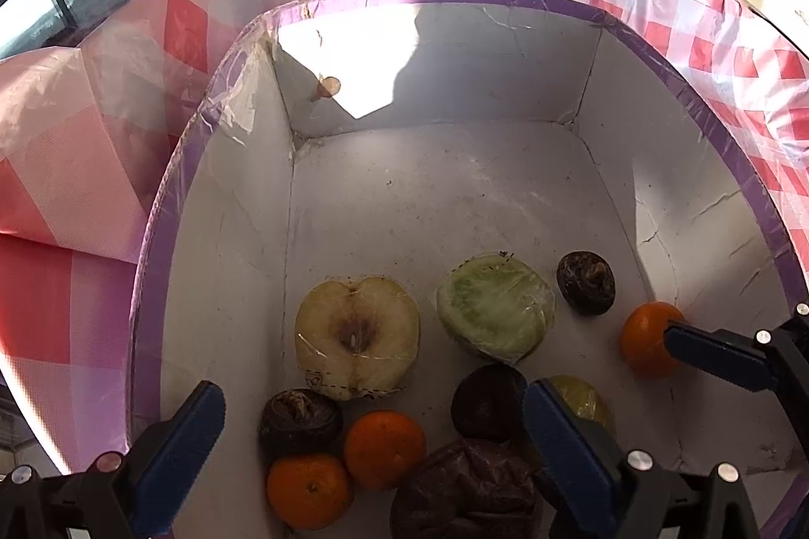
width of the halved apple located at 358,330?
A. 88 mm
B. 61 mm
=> B
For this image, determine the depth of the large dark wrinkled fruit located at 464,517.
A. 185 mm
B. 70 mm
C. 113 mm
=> C
